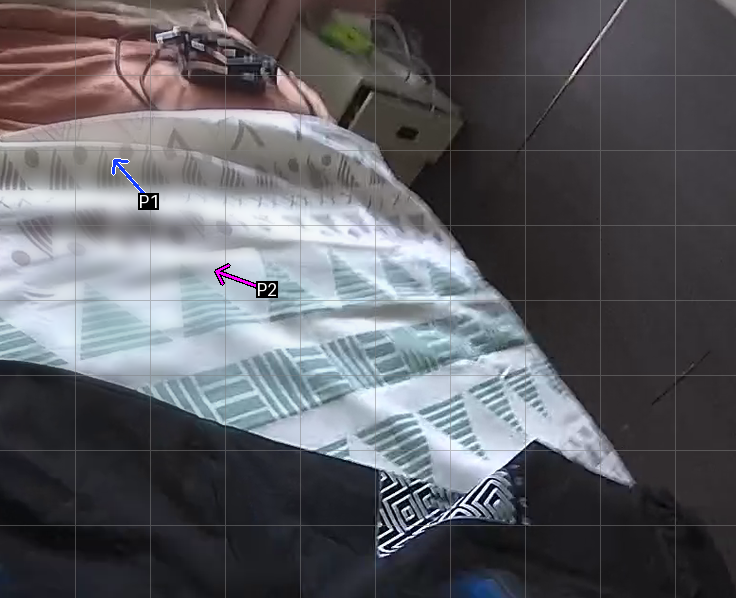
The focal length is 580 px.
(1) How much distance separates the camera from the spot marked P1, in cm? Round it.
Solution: 47 cm.
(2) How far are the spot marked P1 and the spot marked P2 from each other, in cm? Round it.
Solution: 15 cm.
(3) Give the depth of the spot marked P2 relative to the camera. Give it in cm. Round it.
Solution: 45 cm.
